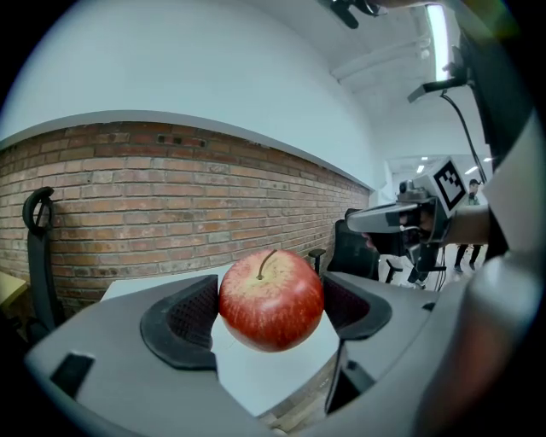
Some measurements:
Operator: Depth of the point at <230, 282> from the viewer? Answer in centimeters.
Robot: 7.0
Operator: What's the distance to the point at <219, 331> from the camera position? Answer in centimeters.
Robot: 26.5
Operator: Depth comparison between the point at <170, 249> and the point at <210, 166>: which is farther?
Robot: point at <210, 166>
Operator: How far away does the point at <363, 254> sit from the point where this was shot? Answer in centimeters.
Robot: 102.5
